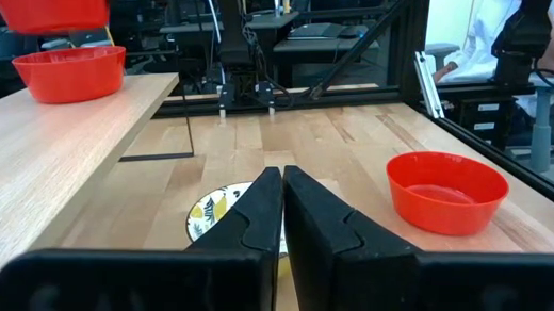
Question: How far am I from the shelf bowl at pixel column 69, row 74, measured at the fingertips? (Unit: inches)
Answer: 13.0

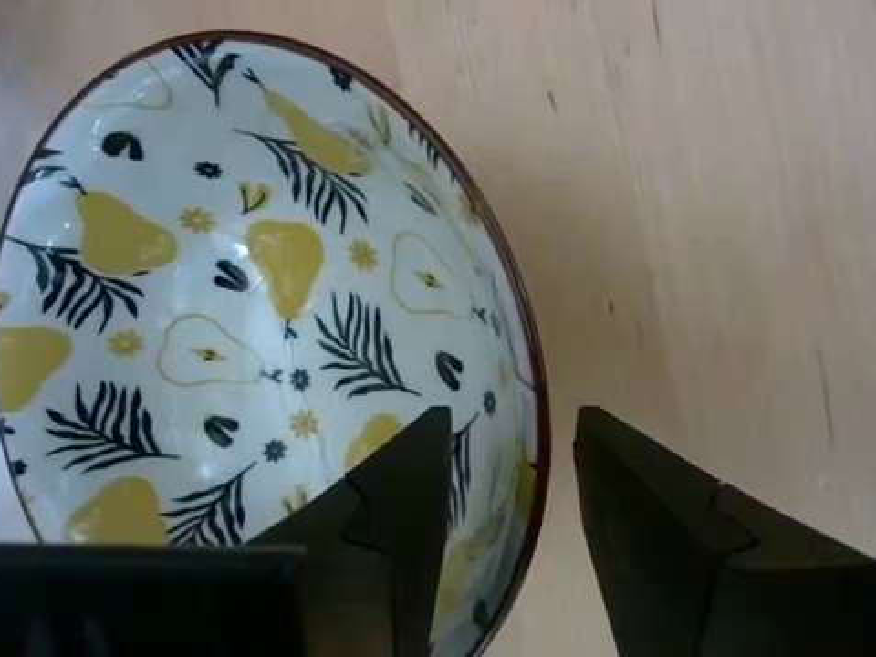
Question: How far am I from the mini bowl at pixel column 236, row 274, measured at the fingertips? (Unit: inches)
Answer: 3.2

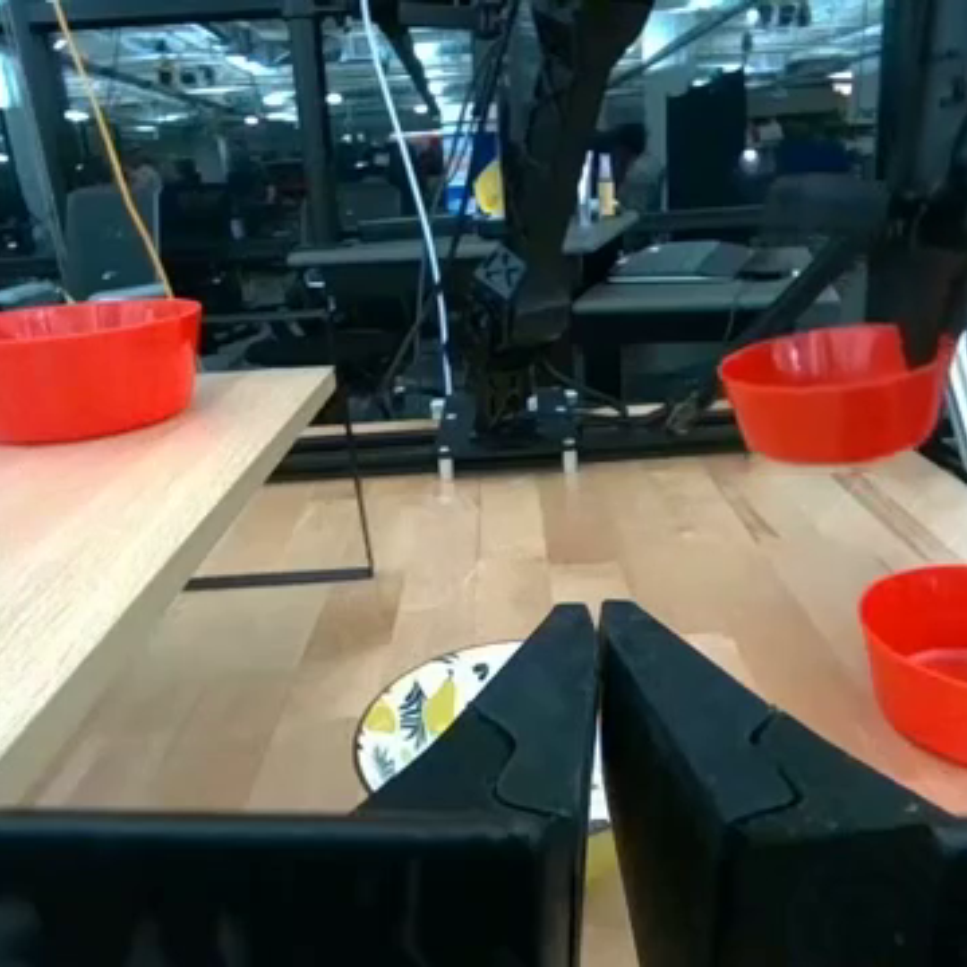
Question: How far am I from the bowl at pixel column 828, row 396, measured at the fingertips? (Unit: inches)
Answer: 13.9

